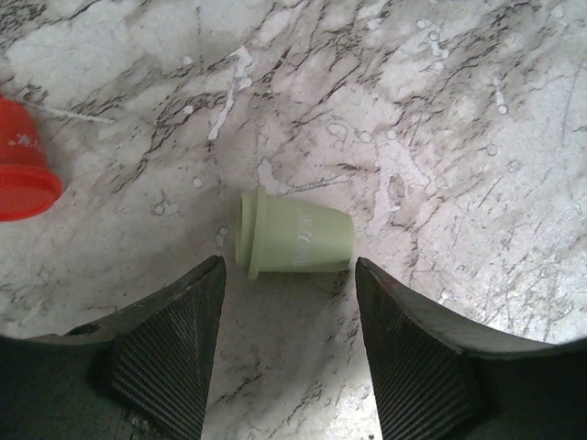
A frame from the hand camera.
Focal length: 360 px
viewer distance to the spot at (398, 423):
3.5 in
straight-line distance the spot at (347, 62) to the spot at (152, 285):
5.3 in
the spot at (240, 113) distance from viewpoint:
6.5 in
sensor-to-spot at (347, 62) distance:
6.6 in
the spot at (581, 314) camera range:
6.2 in
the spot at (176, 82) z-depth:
6.5 in
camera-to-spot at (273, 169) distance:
6.4 in
